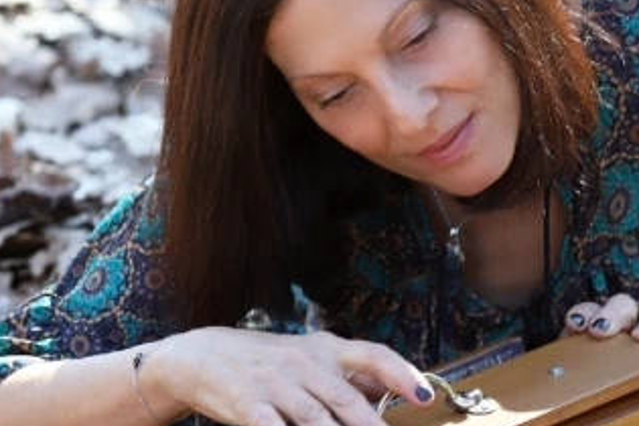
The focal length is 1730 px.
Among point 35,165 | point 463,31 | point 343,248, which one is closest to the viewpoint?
point 463,31

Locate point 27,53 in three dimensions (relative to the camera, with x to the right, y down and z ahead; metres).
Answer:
(-0.58, -0.32, 3.48)

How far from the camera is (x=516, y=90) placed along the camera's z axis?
2058 millimetres

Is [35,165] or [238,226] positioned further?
[35,165]

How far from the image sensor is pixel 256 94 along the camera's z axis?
2.06m

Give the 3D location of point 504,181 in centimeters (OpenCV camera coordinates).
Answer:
(23, -4, 217)

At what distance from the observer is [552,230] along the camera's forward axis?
90.0 inches

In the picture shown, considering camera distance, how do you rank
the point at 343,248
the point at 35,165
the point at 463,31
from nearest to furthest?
the point at 463,31, the point at 343,248, the point at 35,165

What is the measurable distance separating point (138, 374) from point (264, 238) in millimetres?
289

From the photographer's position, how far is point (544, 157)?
2.12 metres

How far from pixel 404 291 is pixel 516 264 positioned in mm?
156

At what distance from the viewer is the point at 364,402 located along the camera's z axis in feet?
5.82

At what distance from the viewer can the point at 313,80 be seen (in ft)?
6.58

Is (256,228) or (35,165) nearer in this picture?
(256,228)

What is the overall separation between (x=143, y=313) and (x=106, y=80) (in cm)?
133

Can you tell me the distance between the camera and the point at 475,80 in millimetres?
1999

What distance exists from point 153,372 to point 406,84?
17.0 inches

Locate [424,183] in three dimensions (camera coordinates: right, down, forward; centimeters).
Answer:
(14, -4, 231)

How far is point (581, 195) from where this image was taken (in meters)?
2.24

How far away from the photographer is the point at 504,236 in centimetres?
233

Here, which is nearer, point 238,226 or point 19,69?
point 238,226

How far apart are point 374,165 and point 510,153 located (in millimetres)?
262

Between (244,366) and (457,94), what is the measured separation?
42 centimetres
